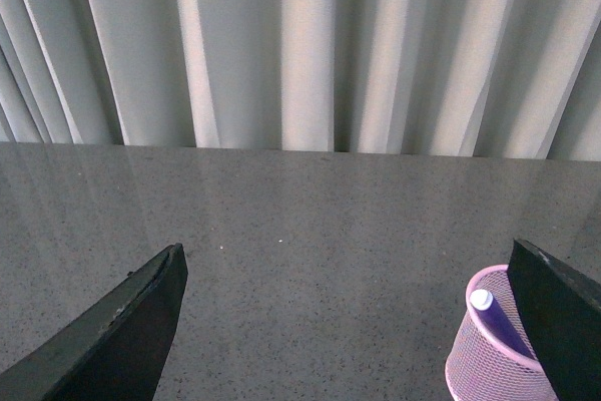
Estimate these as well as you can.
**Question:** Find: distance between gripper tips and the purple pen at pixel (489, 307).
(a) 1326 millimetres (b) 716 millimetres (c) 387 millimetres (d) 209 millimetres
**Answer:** d

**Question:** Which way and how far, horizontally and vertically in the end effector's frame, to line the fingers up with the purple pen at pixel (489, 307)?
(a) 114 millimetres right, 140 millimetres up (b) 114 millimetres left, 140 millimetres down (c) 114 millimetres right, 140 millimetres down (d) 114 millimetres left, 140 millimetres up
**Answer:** c

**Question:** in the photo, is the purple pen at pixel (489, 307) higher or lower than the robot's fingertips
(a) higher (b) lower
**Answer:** b

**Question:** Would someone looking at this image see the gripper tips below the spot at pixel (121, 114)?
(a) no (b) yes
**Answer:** b

